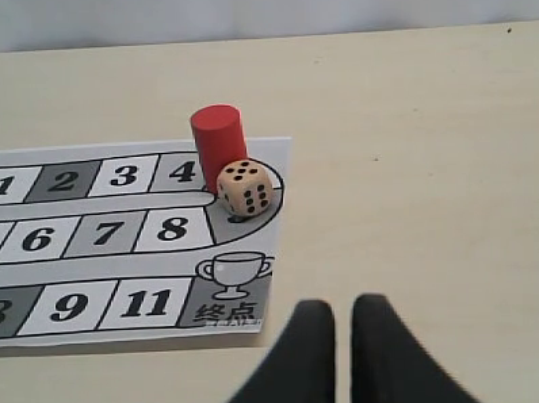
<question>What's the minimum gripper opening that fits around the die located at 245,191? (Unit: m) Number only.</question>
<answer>0.037</answer>
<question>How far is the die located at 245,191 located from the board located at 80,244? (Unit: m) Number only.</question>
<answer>0.115</answer>
